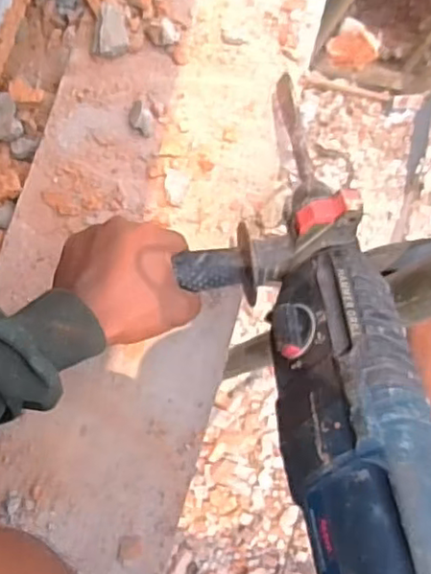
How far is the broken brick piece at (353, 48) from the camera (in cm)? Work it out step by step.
Edge pixels: (364, 25), (331, 67)
True size ≈ 5.7 cm
Apparent size = √((364 - 331)² + (67 - 25)²) = 53 px
Focal length ≈ 620 px
Distance from the camera = focal length × true size / apparent size = 620 × 5.7 / 53 = 66.7 cm
